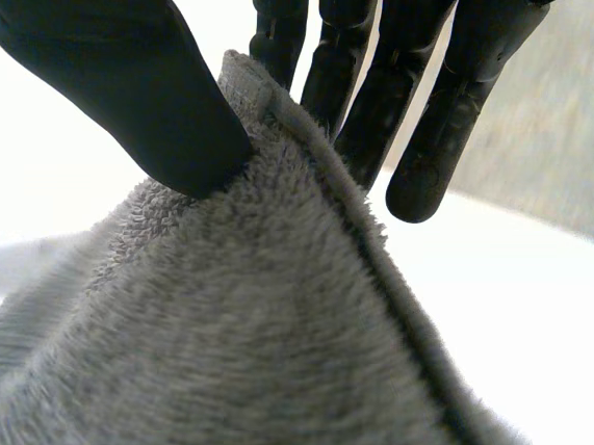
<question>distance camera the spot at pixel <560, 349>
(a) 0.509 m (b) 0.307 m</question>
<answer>(b)</answer>
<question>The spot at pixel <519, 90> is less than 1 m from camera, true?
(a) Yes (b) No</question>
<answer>(a)</answer>
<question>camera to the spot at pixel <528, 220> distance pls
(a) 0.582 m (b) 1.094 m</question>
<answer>(a)</answer>
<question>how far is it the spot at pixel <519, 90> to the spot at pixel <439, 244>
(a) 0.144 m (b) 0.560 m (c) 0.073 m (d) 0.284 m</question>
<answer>(d)</answer>
